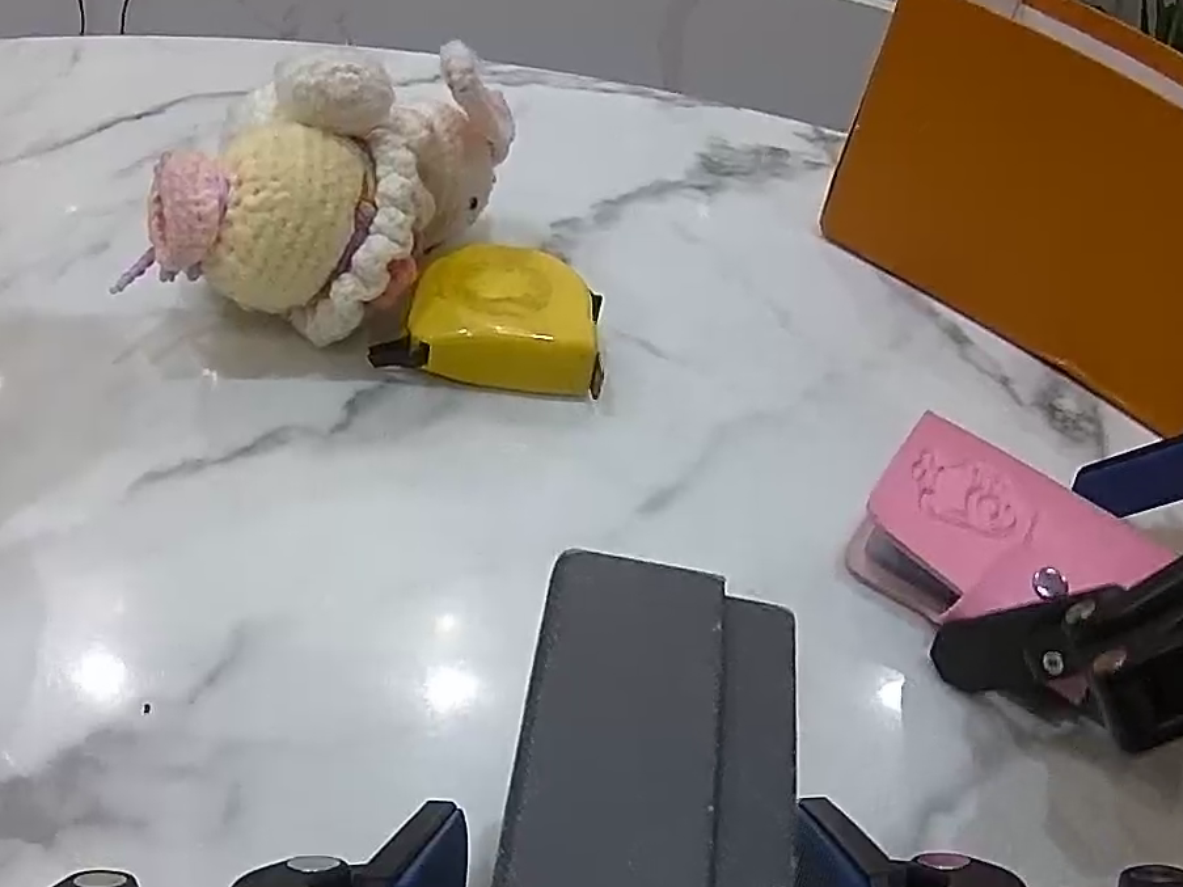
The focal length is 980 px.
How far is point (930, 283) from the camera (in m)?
0.36
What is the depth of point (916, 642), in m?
0.24
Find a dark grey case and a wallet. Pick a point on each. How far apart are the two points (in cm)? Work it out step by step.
Dark grey case: pixel (650, 812), depth ≈ 10.0 cm
Wallet: pixel (968, 526), depth ≈ 24.2 cm
Offset in the image plane ≈ 9.4 cm
Depth offset = 24.2 - 10.0 = 14.2 cm
Total distance = √(offset in the image plane² + depth offset²) = √(9.4² + 14.2²) = 17.0 cm
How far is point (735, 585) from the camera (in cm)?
23.9
